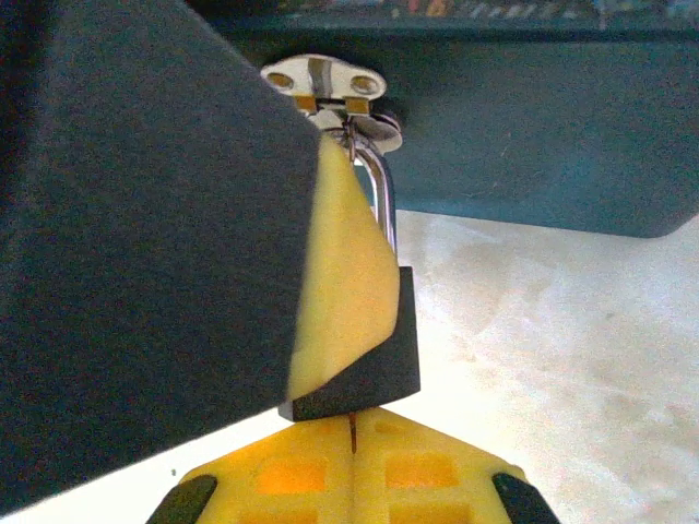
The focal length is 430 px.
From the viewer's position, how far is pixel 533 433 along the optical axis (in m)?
0.11

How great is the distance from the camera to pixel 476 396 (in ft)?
0.38

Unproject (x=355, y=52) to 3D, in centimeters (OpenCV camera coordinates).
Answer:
(0.1, -3.6, 7.2)

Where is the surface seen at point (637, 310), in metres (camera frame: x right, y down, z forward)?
(0.076, 0.012, 0.113)

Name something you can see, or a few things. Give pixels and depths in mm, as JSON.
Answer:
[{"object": "hasp", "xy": [323, 79], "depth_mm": 78}]

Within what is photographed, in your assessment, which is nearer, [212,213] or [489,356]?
[212,213]

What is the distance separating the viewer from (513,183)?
0.358 ft

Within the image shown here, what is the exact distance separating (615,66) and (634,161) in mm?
29

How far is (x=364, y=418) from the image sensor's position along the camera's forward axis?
0.08m

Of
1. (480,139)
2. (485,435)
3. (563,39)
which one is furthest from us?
(485,435)

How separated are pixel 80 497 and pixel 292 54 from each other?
145 mm

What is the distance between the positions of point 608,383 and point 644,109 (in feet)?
0.23

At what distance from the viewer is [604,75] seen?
0.07 metres

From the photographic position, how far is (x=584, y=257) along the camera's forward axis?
12.0 centimetres

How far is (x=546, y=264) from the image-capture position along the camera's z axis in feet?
0.40

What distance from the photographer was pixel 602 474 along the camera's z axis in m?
0.10

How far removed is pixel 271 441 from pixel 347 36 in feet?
0.23

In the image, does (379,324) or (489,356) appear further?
(489,356)
